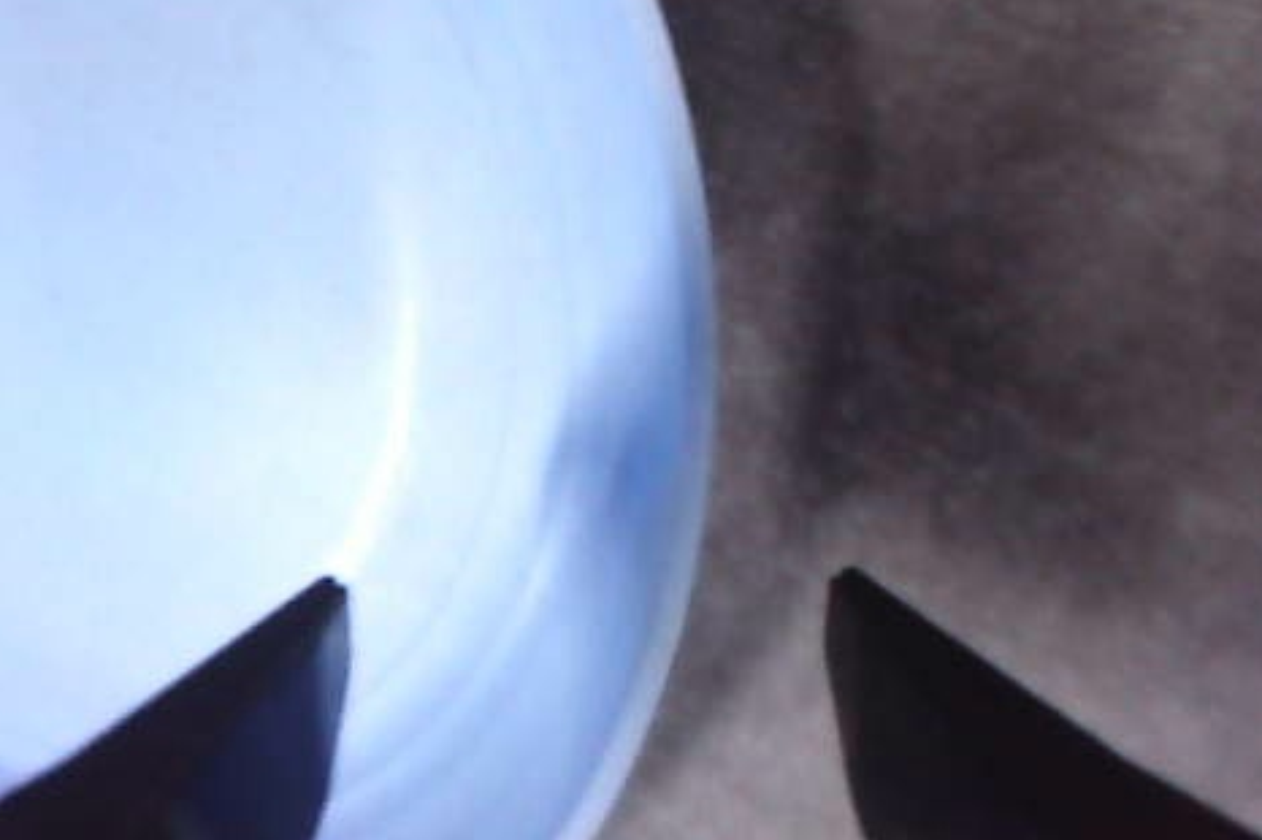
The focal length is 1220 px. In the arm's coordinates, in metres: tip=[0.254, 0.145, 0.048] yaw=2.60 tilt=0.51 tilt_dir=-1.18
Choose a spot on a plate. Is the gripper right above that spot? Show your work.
Plate: pixel (101, 215)
Where the gripper would land: (606, 601)
Gap right in the image ≈ -0.076 m
Gap up in the image ≈ 0.039 m
Image right, in the arm's axes = (cos(yaw), sin(yaw)) = (cos(2.60), sin(2.60)) = (-0.857, 0.516)
Image up, in the arm's axes = (-sin(yaw), cos(yaw)) = (-0.516, -0.857)
Move = gap right × image right + gap up × image up = -0.076 × (-0.857, 0.516) + 0.039 × (-0.516, -0.857) = (0.045, -0.073) m
Goal = tip + move = (0.254, 0.145) + (0.045, -0.073) = (0.299, 0.072) m
Length of the move = √(0.045² + (-0.073)²) = 0.086 m
Lined up (within 0.02 m)? 0.086 ≥ 0.02, so no
